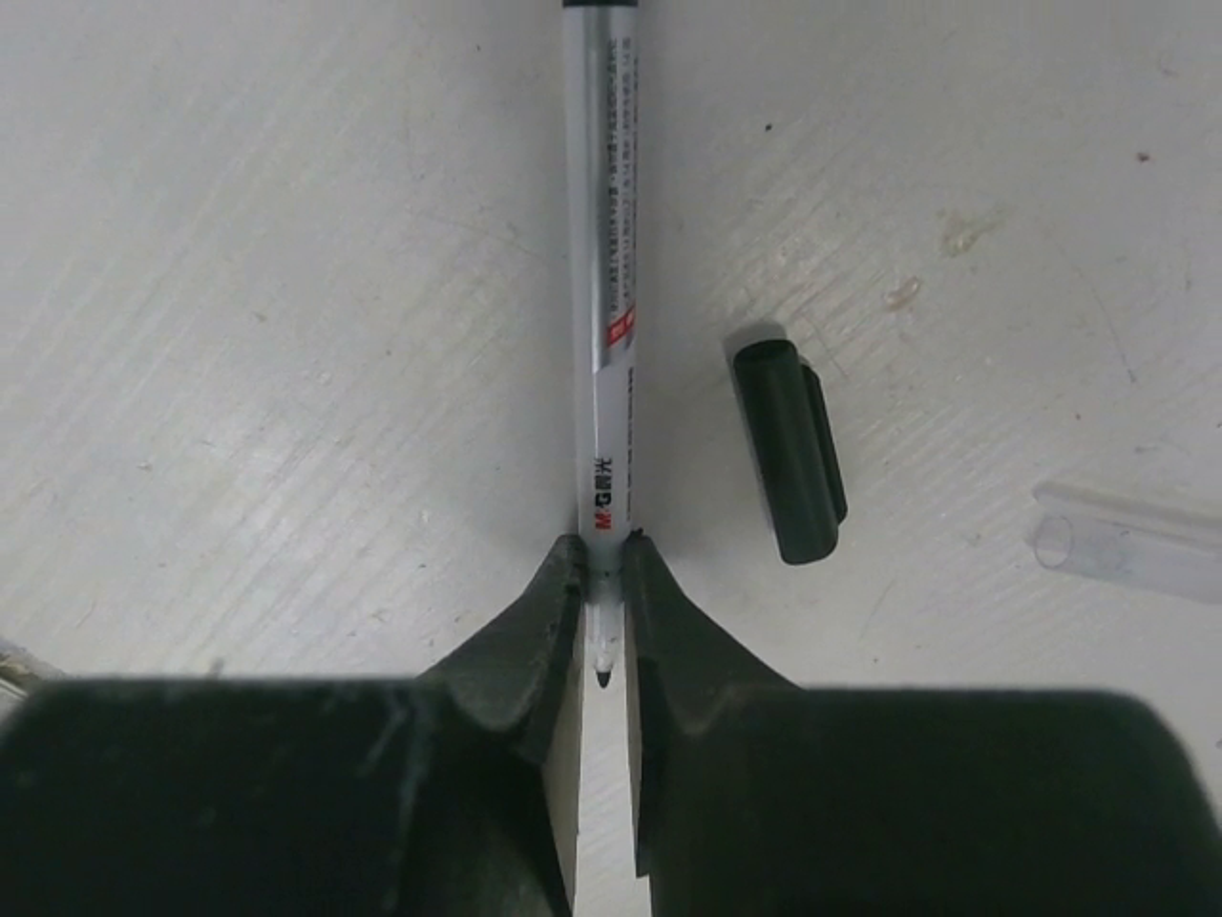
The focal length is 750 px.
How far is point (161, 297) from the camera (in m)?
0.127
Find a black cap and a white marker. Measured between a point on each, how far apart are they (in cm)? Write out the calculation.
Black cap: at (778, 390), depth ≈ 12.6 cm
White marker: at (600, 29), depth ≈ 10.3 cm
Gap across the image ≈ 5.6 cm
Depth gap = 12.6 − 10.3 = 2.3 cm
Distance = √(gap across the image² + depth gap²) = √(5.6² + 2.3²) = 6.1 cm
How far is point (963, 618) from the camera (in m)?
0.159
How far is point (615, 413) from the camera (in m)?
0.131
